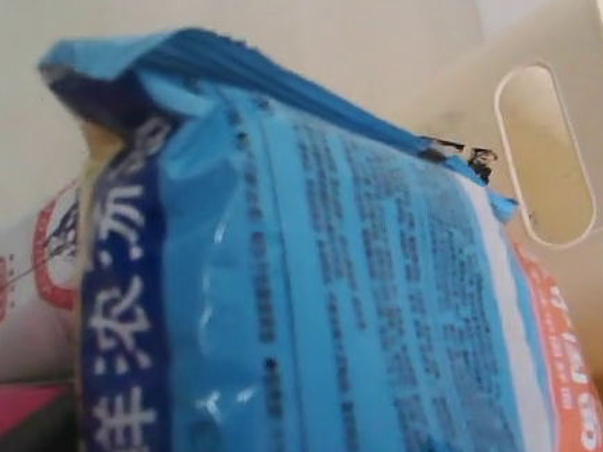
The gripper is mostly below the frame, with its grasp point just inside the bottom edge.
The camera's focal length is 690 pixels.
Report the horizontal and vertical correction that brings the gripper in line with the white carton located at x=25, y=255. I need it in cm. Use a full sentence.

Along its own axes, the gripper should go toward the white carton by 8.8 cm to the left and 0.9 cm up.

Question for the scene: gripper goes 3 cm ahead in its facing direction — is the white carton still beyond it?

yes

